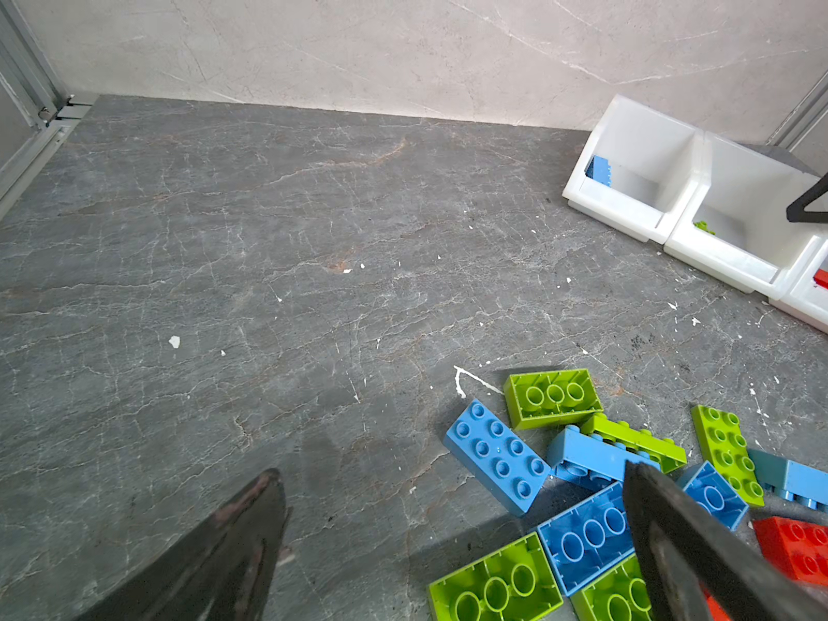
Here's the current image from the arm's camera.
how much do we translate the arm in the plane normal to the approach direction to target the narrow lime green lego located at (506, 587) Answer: The planar move that aligns the end effector with the narrow lime green lego located at (506, 587) is 2.5 cm right and 11.9 cm down.
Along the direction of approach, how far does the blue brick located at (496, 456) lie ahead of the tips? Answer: Depth-wise, along the approach, the blue brick located at (496, 456) lies in front of the fingers by 9.2 cm.
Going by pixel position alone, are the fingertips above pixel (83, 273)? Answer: No.
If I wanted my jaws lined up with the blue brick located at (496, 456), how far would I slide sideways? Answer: The lateral move that lines the hand up with the blue brick located at (496, 456) is 2.5 cm right.
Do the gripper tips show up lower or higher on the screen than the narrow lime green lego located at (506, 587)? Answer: In the shot, the gripper tips appear higher than the narrow lime green lego located at (506, 587).
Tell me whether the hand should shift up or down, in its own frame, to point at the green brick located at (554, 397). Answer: For pointing at the green brick located at (554, 397), the required vertical shift in the tool frame is down.
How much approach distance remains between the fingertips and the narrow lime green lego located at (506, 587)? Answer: The forward distance from the fingertips along the gripper's pointing direction to the narrow lime green lego located at (506, 587) is 3.5 cm.
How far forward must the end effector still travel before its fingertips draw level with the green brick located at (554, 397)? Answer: Only counting the approach direction, the green brick located at (554, 397) is forward of the fingertip plane by 13.5 cm.
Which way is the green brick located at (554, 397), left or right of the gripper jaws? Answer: With respect to the fingers, the green brick located at (554, 397) is located on the right.
